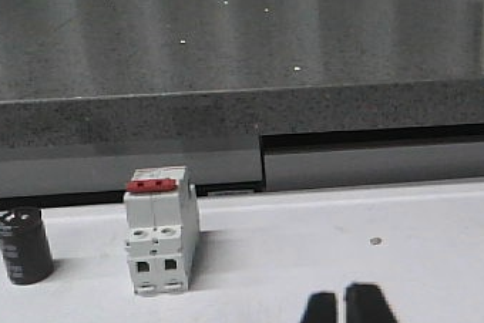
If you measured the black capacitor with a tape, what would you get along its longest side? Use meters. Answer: From one end to the other, the black capacitor is roughly 0.053 m.
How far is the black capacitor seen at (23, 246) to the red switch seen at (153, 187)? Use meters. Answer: The direct distance between the black capacitor and the red switch works out to 0.100 m.
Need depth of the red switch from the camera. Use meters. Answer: The distance from the camera to the red switch is 0.452 m.
